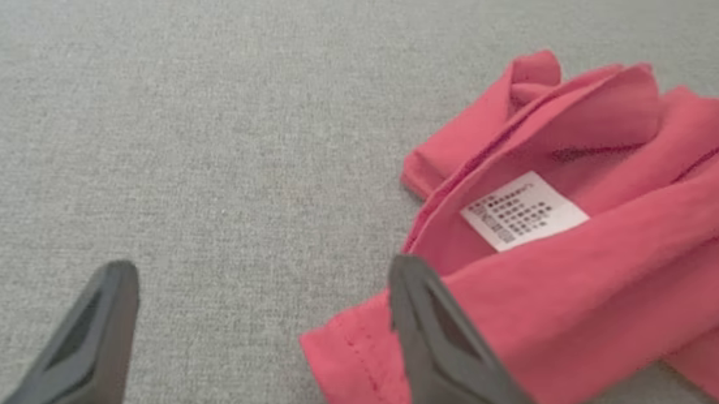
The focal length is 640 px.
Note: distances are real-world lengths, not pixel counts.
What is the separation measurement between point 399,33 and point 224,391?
0.222 metres

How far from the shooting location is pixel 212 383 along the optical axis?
169mm

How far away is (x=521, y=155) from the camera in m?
0.197

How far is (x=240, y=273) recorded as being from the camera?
0.197 meters

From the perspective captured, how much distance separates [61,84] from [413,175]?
0.161m

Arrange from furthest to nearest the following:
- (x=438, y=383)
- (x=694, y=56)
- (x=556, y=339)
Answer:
1. (x=694, y=56)
2. (x=556, y=339)
3. (x=438, y=383)

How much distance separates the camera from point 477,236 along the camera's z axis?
18.7 centimetres

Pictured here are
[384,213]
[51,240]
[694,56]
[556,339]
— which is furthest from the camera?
[694,56]

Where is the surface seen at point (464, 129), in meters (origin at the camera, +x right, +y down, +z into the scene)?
(0.034, -0.024, 0.225)

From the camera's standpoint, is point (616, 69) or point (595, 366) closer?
point (595, 366)

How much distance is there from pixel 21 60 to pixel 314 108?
144 millimetres

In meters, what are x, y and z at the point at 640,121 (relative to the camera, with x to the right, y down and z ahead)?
(0.081, -0.023, 0.200)

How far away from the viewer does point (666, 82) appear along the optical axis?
1.029 ft

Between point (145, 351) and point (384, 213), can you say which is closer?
point (145, 351)

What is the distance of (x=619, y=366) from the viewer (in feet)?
0.562

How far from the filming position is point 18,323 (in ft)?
0.567

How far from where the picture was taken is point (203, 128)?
0.823ft

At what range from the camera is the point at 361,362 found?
0.157 metres

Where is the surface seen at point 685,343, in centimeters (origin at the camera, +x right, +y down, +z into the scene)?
(8.3, 3.7, 17.5)

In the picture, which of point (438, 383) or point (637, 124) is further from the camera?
point (637, 124)

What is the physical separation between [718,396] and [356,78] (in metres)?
0.180

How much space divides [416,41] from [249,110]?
0.344 feet

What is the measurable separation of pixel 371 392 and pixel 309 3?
262 millimetres
